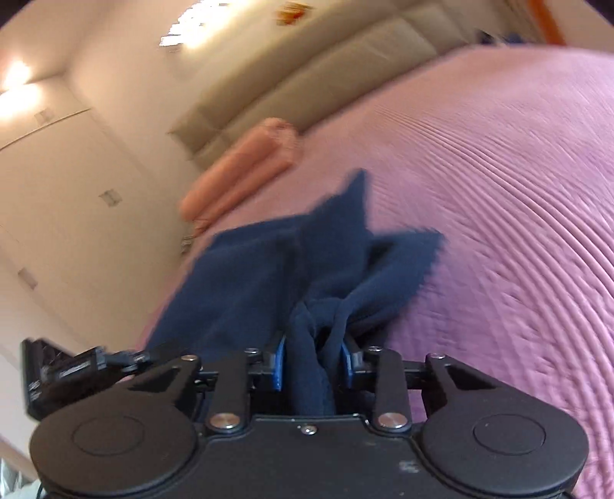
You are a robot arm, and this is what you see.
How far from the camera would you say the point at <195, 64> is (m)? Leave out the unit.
1.52
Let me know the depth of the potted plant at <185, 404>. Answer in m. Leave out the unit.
not in the image
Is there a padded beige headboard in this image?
yes
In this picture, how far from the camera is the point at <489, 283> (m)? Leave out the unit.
0.20
